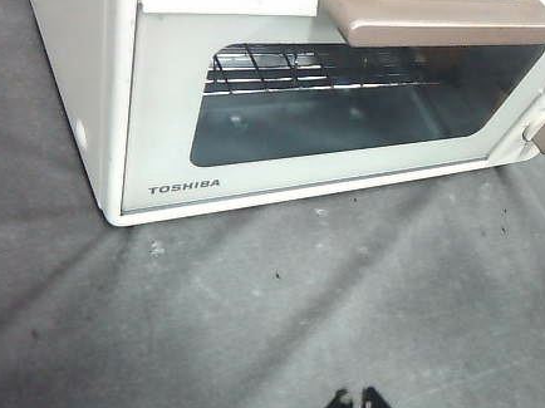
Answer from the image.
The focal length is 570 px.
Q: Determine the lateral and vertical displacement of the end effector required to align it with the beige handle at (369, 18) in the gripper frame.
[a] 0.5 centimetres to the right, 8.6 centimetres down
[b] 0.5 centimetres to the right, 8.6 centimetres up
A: b
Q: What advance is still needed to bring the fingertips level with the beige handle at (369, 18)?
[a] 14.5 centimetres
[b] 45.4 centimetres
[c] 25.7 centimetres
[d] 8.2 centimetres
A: a
